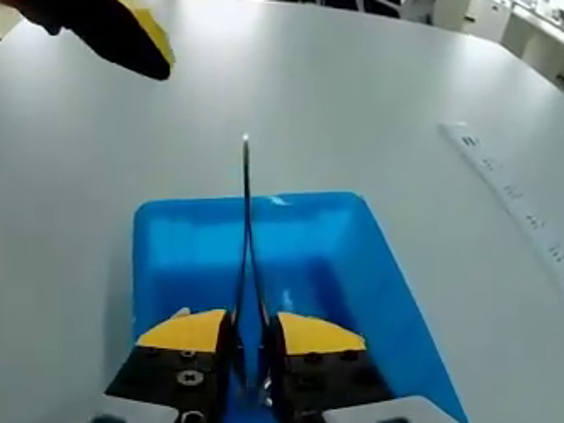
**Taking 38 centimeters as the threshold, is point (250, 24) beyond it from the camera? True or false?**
true

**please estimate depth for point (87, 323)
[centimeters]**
roughly 16.7 centimeters

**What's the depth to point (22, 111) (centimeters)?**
roughly 26.9 centimeters

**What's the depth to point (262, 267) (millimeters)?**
roughly 212 millimeters

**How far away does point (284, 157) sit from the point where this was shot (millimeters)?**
roughly 293 millimeters

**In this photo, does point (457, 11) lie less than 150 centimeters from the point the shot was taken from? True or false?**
false

